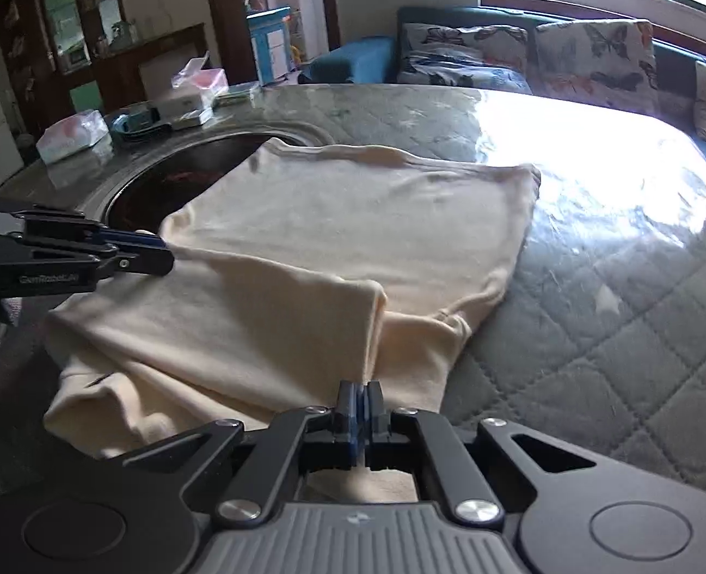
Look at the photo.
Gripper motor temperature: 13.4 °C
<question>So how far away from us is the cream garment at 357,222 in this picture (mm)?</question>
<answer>294 mm.</answer>
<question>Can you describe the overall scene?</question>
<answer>Two grippers are handling a cream-coloured cloth item on a table with a shiny, quilted-looking cover. Behind it is a room with a blue sofa holding butterfly-patterned cushions, and some packets and small items sit at the far left of the table. Bright light reflects off the right side of the table.</answer>
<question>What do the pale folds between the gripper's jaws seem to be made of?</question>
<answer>They seem to be made of soft fabric.</answer>
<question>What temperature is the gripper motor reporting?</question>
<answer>13.4 °C</answer>
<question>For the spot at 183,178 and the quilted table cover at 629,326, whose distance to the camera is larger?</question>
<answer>The spot at 183,178.</answer>
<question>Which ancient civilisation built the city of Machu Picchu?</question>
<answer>The Inca civilisation built Machu Picchu.</answer>
